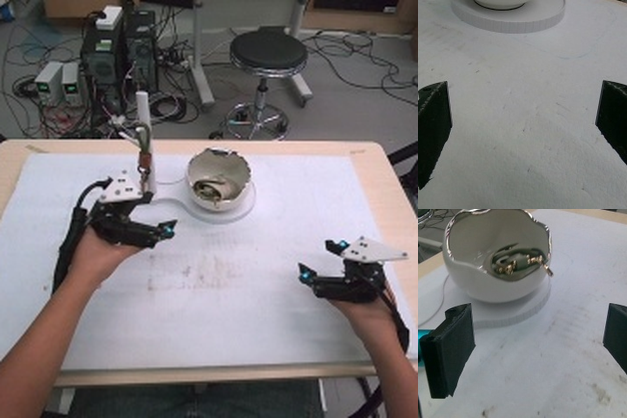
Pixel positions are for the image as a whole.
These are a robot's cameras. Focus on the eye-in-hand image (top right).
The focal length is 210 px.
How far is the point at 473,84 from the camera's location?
0.636ft

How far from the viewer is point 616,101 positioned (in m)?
0.097

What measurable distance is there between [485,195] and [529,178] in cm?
3.1

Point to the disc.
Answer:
(510, 16)

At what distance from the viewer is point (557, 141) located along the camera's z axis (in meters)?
0.163

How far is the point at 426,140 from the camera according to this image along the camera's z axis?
0.260ft

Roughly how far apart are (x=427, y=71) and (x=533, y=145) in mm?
125

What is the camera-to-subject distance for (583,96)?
0.200m

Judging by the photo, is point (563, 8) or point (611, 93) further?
point (563, 8)

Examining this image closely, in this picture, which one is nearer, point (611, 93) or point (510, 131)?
point (611, 93)

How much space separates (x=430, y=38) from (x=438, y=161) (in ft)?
0.517

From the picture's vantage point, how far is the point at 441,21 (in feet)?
0.858

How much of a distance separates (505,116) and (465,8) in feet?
0.567

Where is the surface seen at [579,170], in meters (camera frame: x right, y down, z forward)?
(0.039, 0.047, 0.149)

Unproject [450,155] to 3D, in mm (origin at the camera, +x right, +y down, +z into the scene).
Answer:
(-51, 36, 144)

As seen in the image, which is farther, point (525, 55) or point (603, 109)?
point (525, 55)

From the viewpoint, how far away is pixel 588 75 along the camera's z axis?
0.222 metres

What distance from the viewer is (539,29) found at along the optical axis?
0.270 meters
